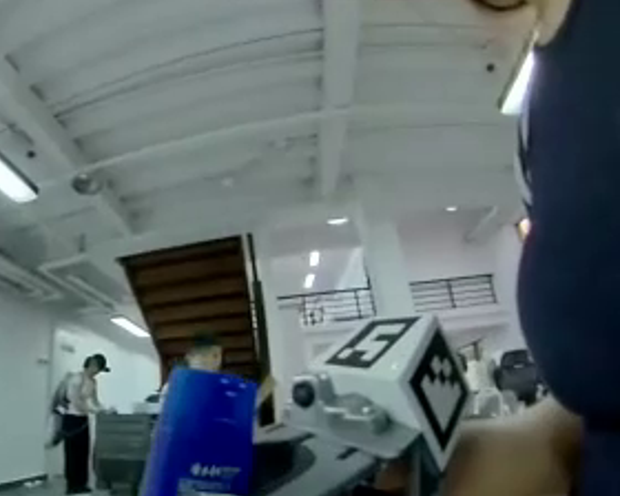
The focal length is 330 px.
camera to pixel (x=191, y=306) distance pls
Options: 3.41 metres | 1.81 metres
3.41 metres
Under 0.3 metres from the camera, pixel (x=435, y=348)?
Options: No | Yes
Yes
How long would a straight line from pixel (x=1, y=304) to pixel (x=435, y=348) be?
Options: 2.22 metres | 3.70 metres
3.70 metres
2 metres — is pixel (x=138, y=235) closer than that to the camera?
Options: No | Yes
No
Pixel (x=58, y=164) to pixel (x=138, y=235), how far?
Options: 0.22 metres | 0.99 metres | 0.47 metres
0.99 metres
Which sits closer to the camera, pixel (x=1, y=304) or pixel (x=29, y=328), in this frame?
Options: pixel (x=29, y=328) | pixel (x=1, y=304)
pixel (x=1, y=304)
How far are pixel (x=191, y=306) and pixel (x=29, y=328) from each other?
Options: 1.89 metres | 0.99 metres | 0.51 metres | 0.27 metres
1.89 metres
